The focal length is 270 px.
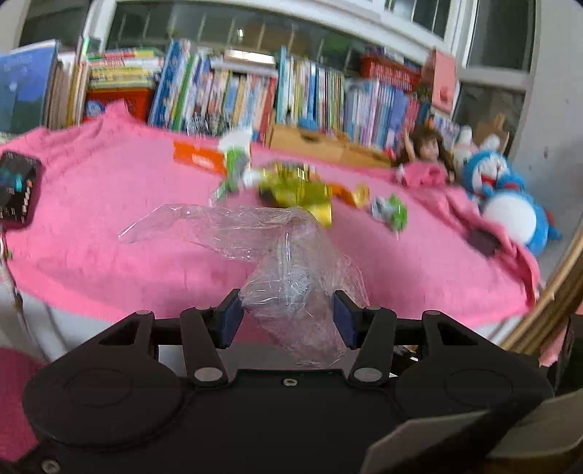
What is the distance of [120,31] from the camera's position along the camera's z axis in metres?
0.729

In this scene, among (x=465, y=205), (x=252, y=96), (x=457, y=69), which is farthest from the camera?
(x=457, y=69)

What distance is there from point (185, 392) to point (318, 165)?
0.766m

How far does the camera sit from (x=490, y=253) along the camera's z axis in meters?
0.456

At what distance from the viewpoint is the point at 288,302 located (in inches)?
5.74

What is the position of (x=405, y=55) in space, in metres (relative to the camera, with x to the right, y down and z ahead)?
(0.467, -0.695, 0.851)

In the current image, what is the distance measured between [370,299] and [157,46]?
115.0cm

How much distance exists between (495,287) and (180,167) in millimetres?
616

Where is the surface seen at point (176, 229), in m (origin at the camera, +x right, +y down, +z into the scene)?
(-0.127, 0.000, 0.290)

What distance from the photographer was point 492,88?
2.361 feet

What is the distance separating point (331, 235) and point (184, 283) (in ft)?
0.732

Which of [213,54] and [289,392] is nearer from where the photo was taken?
[289,392]

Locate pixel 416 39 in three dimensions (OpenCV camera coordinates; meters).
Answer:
(0.509, -0.755, 0.799)

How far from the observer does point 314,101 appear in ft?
2.676

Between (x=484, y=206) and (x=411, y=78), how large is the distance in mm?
527

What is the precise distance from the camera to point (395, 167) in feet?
2.827

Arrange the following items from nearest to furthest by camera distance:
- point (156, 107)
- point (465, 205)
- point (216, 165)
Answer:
1. point (216, 165)
2. point (465, 205)
3. point (156, 107)

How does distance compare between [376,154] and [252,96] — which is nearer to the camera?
[252,96]

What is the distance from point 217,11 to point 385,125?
2.559 ft

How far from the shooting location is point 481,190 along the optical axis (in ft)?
1.979

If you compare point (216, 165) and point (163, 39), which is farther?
point (163, 39)

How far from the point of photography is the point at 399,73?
2.544 ft

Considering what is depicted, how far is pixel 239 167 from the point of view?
1.447 ft
